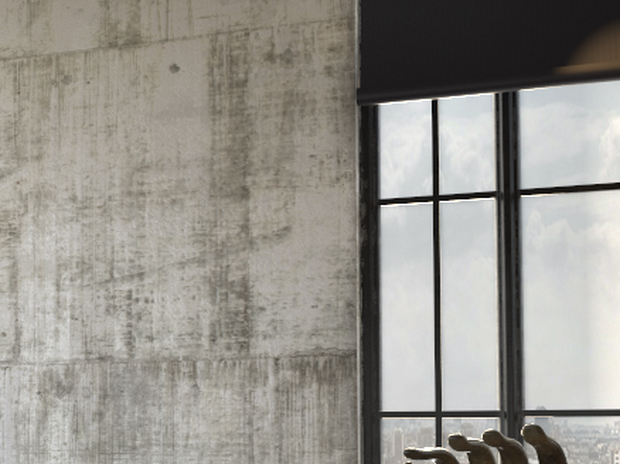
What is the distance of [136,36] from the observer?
261 inches

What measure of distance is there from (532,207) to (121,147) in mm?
2089

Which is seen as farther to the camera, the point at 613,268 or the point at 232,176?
the point at 232,176

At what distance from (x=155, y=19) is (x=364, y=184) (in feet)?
4.69

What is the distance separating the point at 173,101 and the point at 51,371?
153 centimetres

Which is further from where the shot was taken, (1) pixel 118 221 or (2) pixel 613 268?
(1) pixel 118 221

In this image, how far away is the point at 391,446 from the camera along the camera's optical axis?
602 centimetres

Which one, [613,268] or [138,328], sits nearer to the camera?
[613,268]

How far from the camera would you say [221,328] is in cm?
622

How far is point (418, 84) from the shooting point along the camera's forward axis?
6.08 meters

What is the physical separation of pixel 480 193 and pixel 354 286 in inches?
28.9

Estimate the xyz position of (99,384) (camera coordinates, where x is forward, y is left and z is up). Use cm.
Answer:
(633, 107, -77)

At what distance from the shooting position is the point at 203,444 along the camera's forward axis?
242 inches

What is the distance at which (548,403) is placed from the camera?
5.89 m

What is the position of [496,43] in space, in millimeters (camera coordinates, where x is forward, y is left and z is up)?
(6134, -855, 870)

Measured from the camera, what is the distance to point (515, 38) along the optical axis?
20.0ft

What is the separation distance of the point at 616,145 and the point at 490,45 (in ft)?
2.42

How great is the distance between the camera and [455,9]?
6.23m

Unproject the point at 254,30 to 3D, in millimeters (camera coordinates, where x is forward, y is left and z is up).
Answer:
(6467, 289, 1008)

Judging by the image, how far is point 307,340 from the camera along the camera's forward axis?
6.11 metres

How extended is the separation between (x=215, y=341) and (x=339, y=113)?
127 cm
